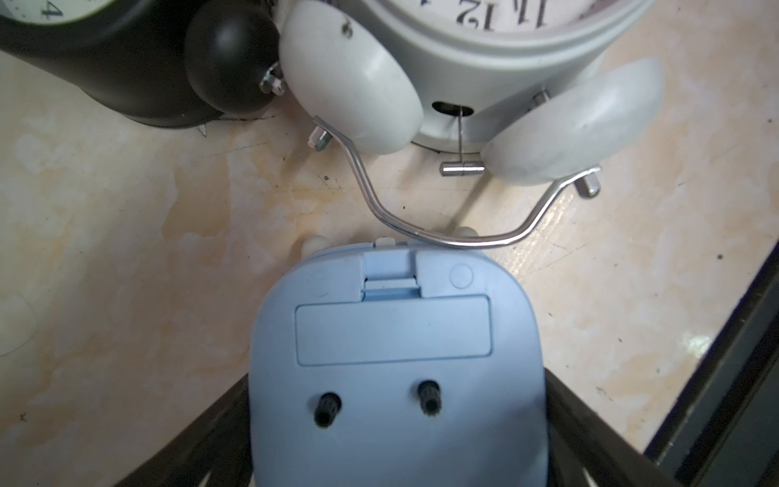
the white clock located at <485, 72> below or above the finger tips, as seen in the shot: above
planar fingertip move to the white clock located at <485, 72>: 2.7 cm to the right; 9.1 cm up
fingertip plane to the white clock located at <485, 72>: 2.9 cm
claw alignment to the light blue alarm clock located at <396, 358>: 0.1 cm to the right; 2.1 cm up
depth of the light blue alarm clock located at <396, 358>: 8.0 cm
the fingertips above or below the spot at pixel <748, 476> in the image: above
